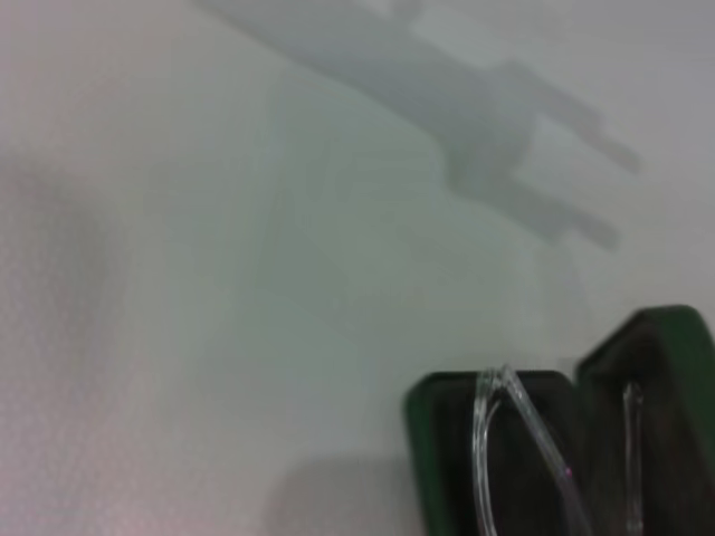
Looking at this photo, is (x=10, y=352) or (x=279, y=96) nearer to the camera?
(x=10, y=352)

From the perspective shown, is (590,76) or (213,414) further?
(590,76)

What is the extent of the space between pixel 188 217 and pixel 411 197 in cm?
9.5

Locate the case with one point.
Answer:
(422,438)

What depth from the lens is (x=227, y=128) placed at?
0.890ft

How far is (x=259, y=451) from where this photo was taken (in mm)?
219

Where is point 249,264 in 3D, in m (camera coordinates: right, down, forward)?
(-0.042, -0.003, 0.247)

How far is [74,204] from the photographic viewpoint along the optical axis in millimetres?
234

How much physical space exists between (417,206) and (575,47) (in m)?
0.167

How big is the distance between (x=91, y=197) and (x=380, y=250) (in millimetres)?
108

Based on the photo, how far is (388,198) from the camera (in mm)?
284

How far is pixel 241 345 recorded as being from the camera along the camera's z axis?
232mm

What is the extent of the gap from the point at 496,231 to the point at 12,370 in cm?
19.4

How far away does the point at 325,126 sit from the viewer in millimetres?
290

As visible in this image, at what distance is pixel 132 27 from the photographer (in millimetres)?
277

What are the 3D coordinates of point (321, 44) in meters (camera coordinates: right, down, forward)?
(-0.020, -0.104, 0.312)

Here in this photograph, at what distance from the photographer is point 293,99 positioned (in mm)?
291
